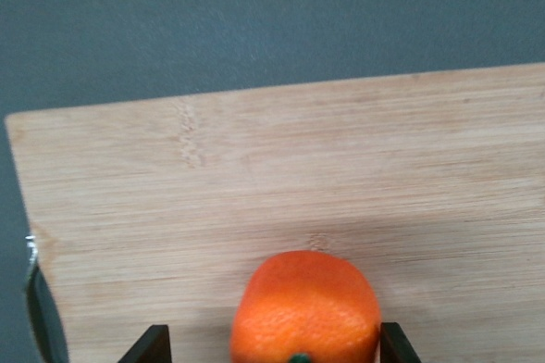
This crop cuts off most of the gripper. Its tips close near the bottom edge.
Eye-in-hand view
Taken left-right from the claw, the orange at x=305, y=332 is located 13 millimetres to the right.
